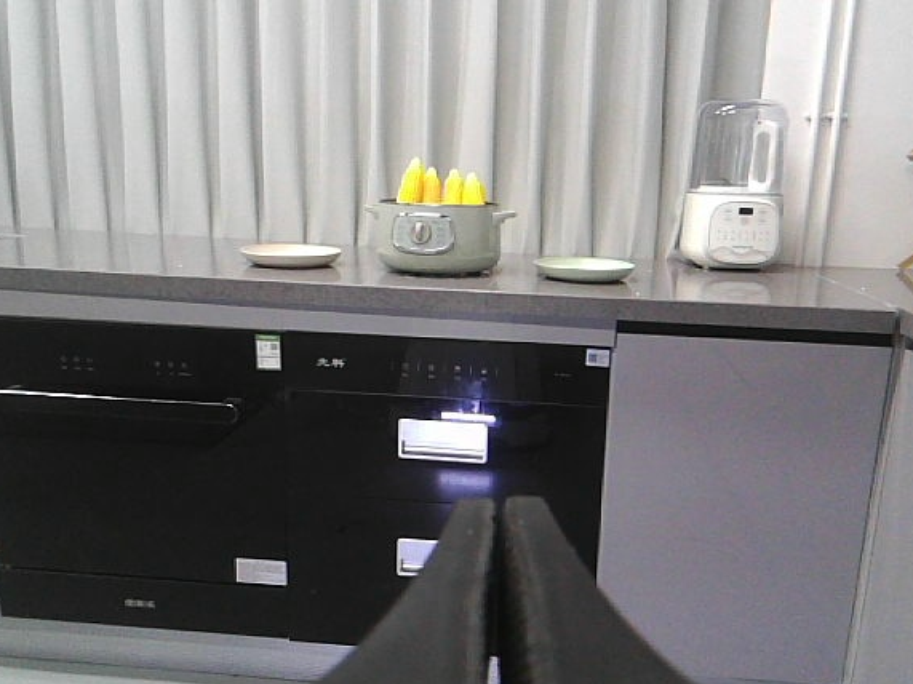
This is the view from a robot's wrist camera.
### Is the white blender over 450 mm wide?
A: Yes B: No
B

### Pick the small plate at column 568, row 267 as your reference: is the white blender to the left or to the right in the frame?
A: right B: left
A

